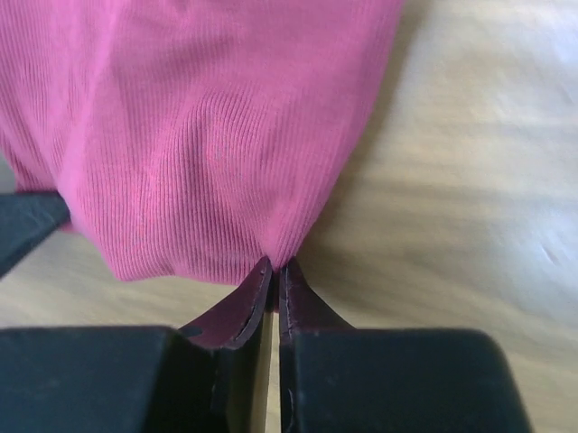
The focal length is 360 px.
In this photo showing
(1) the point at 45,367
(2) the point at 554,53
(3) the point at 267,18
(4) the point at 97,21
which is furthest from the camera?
(4) the point at 97,21

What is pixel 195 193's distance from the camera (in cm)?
13.8

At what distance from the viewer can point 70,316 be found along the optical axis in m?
0.233

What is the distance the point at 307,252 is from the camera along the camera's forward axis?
15.0 centimetres

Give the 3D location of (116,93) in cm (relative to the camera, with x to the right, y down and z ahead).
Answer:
(-6.9, -5.0, 14.0)

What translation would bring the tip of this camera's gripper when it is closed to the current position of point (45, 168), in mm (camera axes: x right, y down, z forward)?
(-120, -45, 31)

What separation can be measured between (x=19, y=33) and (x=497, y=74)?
0.198 metres

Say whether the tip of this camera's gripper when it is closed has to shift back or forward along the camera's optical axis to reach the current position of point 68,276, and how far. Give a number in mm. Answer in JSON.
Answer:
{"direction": "forward", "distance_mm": 70}

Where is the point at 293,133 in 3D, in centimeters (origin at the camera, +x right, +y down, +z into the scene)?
(0.1, -2.9, 12.2)

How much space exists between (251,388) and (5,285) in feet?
0.895

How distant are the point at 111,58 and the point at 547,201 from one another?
16.2cm

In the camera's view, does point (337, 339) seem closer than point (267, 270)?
Yes

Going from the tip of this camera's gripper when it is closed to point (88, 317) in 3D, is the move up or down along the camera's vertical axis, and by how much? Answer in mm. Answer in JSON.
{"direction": "down", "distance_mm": 44}

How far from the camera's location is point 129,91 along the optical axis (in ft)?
0.455

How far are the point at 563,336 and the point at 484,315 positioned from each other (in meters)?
0.025

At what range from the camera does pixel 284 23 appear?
118 mm

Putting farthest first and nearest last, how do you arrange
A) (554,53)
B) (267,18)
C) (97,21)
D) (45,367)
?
(97,21) > (267,18) > (554,53) > (45,367)

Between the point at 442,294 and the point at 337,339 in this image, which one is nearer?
the point at 337,339

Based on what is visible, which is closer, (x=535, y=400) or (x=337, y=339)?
(x=337, y=339)

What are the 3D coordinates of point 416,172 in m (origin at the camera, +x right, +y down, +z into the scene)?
(0.043, -0.016, 0.122)

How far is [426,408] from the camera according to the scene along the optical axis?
0.095ft

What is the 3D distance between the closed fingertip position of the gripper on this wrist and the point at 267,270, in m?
0.025

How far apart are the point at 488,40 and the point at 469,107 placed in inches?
0.75

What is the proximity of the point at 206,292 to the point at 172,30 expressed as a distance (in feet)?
0.385

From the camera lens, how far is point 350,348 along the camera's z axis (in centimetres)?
3.2

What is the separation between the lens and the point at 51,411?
0.029 meters

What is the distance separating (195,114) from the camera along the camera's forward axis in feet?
0.431
